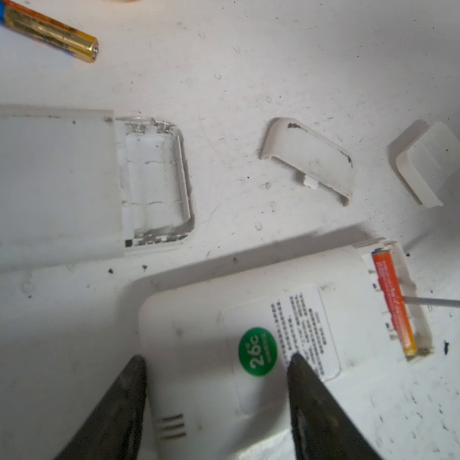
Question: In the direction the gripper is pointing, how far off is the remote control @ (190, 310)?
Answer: approx. 1.1 cm

